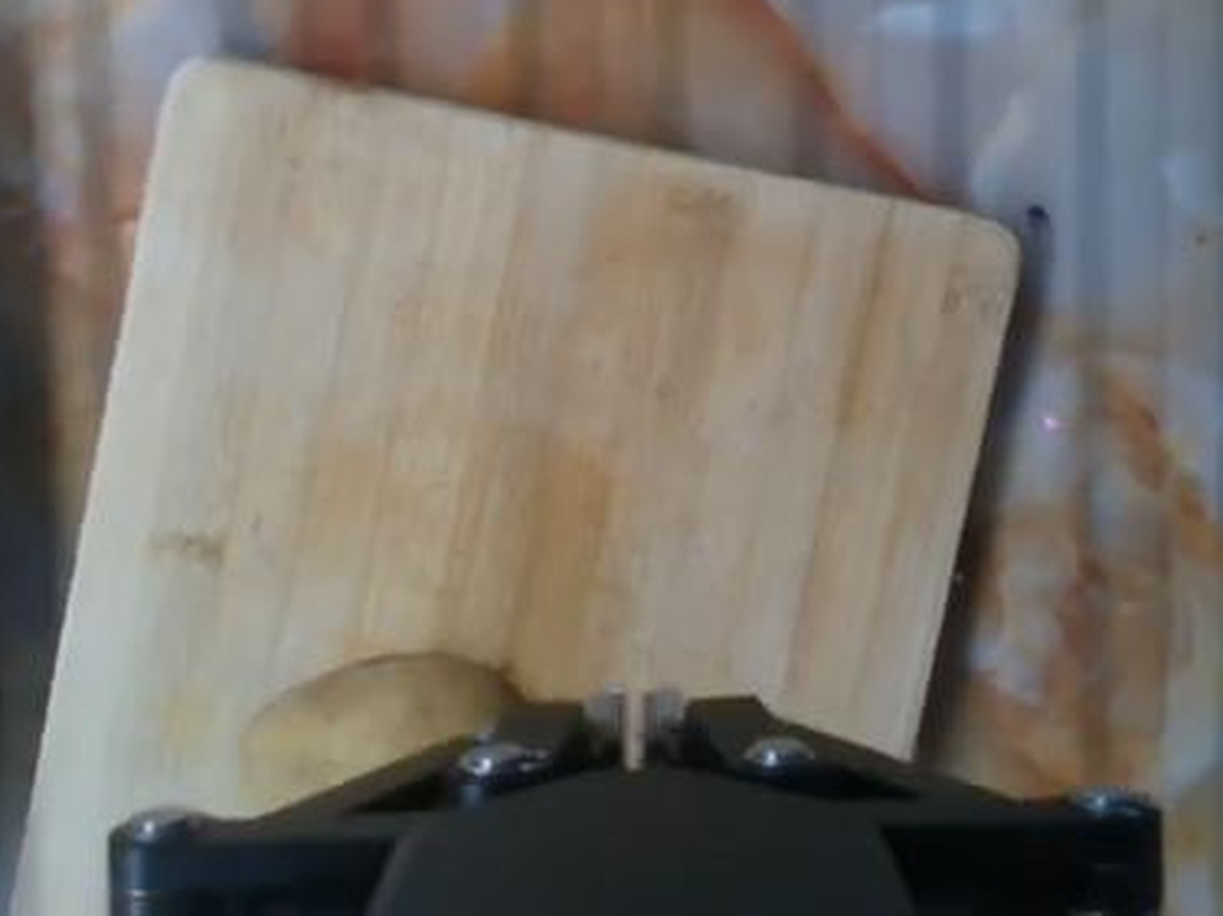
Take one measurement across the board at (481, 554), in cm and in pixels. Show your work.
Actual size ≈ 23.5 cm
Endpoints: (93, 480), (935, 641)
Apparent size = √((935 − 93)² + (641 − 480)²) = 857 px
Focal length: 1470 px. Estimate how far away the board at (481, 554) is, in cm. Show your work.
Depth = focal length × actual size / apparent size = 1470 × 23.5 / 857 = 40.3 cm
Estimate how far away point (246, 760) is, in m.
0.409
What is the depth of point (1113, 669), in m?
0.429
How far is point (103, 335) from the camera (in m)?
0.418
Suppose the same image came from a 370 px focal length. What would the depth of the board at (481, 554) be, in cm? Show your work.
Depth = focal length × actual size / apparent size = 370 × 23.5 / 857 = 10.1 cm
